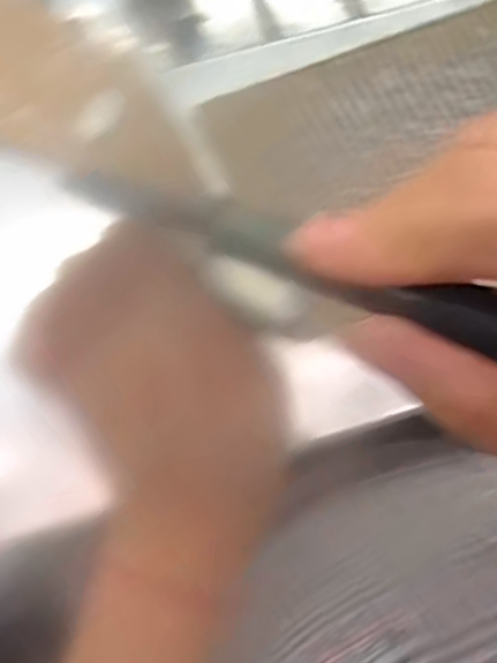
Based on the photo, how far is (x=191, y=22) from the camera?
1.724 feet

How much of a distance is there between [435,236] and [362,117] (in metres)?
0.360

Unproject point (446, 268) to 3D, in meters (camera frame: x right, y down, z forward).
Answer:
(0.036, -0.012, 0.144)

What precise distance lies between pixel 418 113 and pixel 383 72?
34 mm

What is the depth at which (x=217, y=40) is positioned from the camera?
20.82 inches

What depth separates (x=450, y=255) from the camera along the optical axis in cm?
14.2

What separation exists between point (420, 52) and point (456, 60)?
2.3cm

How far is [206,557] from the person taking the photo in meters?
0.263

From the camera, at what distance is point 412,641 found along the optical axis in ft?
0.773

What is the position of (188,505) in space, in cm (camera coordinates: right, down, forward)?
(-2.0, 5.7, 25.8)

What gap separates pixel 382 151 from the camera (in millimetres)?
476

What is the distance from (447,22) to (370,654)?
394 mm

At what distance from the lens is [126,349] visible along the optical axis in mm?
244

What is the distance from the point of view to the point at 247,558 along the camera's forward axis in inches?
10.35

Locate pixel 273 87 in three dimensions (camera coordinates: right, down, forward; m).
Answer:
(0.015, -0.148, 0.463)

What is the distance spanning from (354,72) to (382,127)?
39 mm

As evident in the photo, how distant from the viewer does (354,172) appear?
1.545 feet
